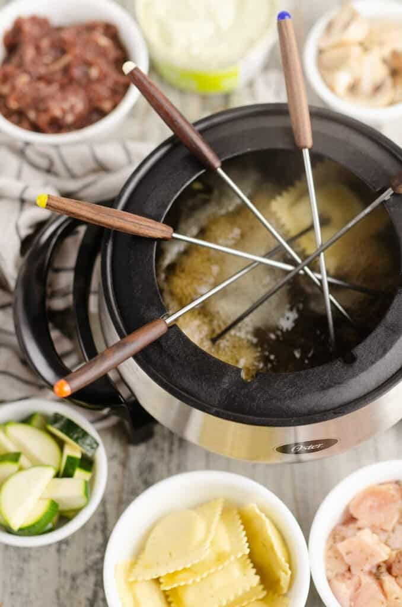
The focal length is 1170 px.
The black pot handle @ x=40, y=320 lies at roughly 799 mm from the camera.
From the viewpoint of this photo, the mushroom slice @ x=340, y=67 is 939 mm away.
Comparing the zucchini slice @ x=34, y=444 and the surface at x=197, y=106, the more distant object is the surface at x=197, y=106.
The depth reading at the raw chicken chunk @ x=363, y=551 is 790 mm.
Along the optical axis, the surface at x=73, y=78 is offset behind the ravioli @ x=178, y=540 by 159 mm.
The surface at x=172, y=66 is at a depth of 943 mm.
